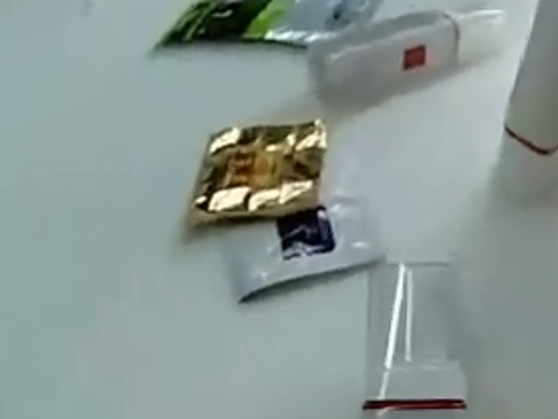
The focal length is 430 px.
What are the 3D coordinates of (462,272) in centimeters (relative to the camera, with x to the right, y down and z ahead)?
(7.2, 2.4, 15.6)

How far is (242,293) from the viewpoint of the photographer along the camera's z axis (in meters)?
0.168

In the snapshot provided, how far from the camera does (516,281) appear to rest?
0.148 m

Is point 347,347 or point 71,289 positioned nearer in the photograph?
point 347,347

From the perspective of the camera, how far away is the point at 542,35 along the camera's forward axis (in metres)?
0.112

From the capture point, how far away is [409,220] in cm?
17.4

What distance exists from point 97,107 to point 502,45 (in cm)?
27.3

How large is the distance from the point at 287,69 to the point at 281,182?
0.092 meters

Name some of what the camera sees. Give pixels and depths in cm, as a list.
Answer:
- table (73, 367): 16.8 cm
- white sachet (301, 242): 17.5 cm
- green sachet (268, 5): 30.3 cm
- gold sachet (258, 168): 20.3 cm

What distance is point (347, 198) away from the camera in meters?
0.185

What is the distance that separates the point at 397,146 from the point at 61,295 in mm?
181

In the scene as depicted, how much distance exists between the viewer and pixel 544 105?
0.422 feet

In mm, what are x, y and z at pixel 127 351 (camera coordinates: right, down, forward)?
(-67, 56, 166)

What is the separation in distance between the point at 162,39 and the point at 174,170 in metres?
0.152

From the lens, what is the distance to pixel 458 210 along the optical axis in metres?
0.173

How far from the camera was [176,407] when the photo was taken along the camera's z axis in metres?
0.149

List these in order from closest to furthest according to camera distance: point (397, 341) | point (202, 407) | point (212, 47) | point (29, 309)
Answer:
point (397, 341) → point (202, 407) → point (29, 309) → point (212, 47)

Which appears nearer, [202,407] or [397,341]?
[397,341]
